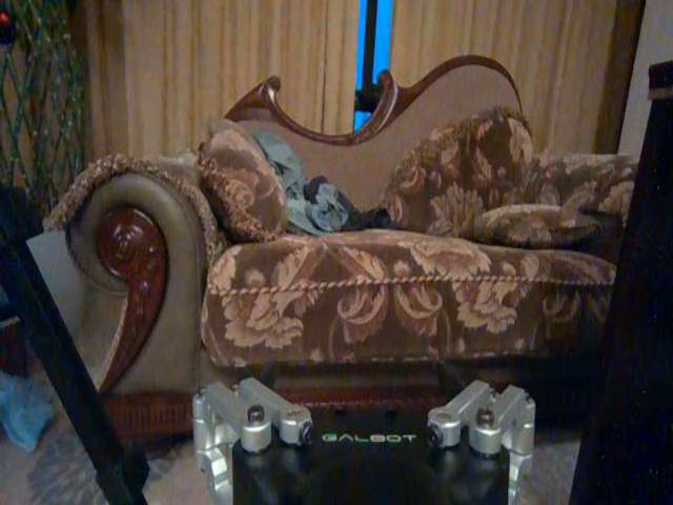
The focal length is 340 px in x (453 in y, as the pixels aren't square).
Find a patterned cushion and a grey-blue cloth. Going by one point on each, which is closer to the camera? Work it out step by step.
Patterned cushion: pixel (466, 170), depth ≈ 156.1 cm
Grey-blue cloth: pixel (26, 410), depth ≈ 95.5 cm
Depths: 95.5 < 156.1
Closer to the camera: grey-blue cloth
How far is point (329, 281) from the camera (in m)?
0.868
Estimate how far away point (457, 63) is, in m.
1.847
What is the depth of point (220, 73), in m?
2.092
